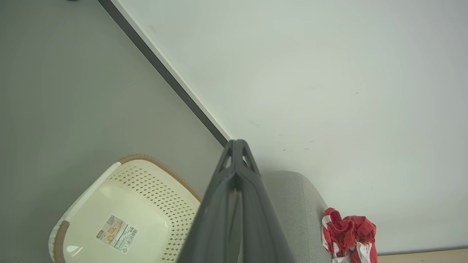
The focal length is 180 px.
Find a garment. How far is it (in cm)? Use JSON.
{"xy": [348, 233], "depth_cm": 54.1}
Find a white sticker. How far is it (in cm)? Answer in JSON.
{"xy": [117, 233], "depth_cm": 42.7}
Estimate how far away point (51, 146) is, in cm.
35.9
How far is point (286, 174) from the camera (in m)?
0.74
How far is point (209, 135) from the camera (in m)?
0.83
